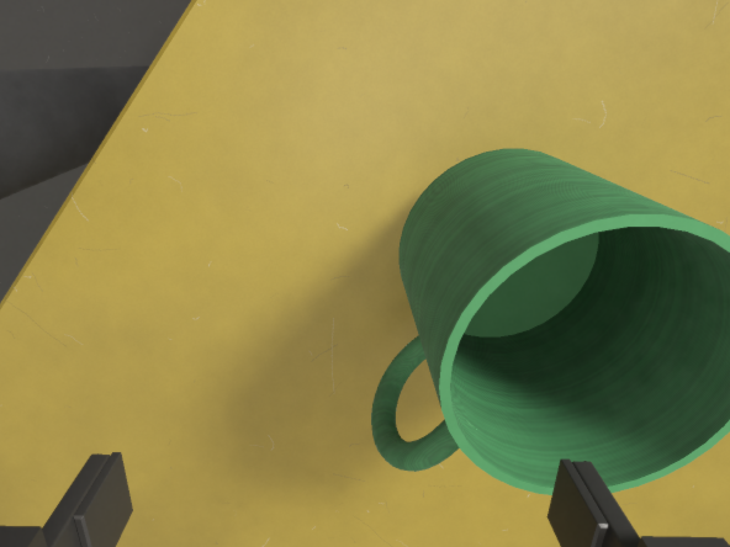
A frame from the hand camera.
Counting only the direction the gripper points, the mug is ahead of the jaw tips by 10.9 cm.
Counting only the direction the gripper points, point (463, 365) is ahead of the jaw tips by 8.5 cm.
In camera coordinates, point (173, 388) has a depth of 25.7 cm.
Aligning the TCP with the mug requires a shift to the right.
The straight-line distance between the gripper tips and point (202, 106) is 15.3 cm.
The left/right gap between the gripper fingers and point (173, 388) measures 8.5 cm left.
